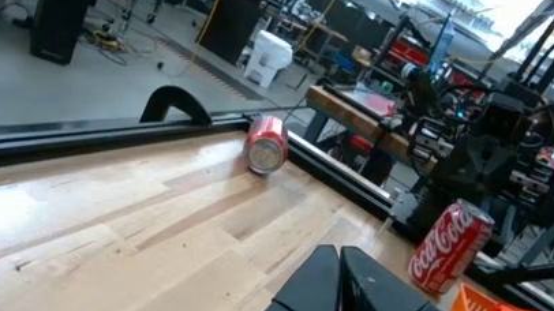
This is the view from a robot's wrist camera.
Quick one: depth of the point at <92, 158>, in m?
0.475 m
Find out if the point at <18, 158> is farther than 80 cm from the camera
no
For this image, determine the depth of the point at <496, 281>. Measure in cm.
68.7 cm
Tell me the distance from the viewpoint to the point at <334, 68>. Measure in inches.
217.9 in
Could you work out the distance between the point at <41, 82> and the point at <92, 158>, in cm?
266.1 cm
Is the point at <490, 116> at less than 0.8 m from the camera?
yes
